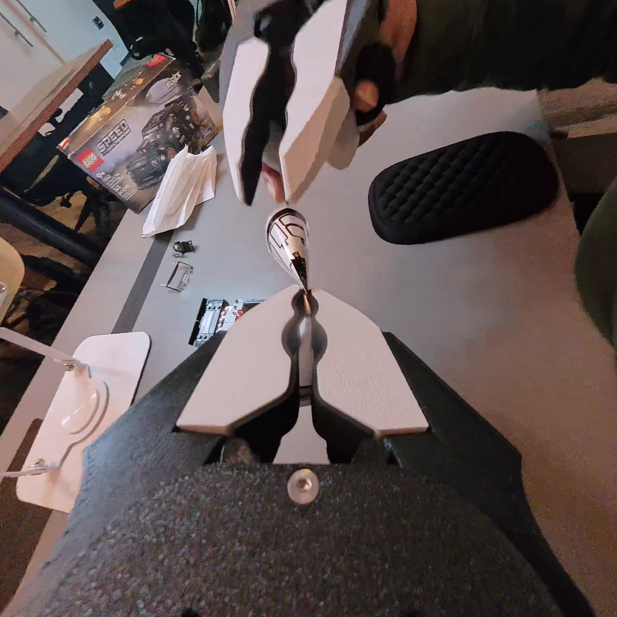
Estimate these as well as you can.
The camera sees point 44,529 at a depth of 31 cm.
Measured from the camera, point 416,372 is 8 cm away.
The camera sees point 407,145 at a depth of 37 cm.
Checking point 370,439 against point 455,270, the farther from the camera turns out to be point 455,270.
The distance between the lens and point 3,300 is 27 cm.
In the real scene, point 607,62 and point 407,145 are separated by 20 cm, point to point.
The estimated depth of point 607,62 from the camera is 20 cm.
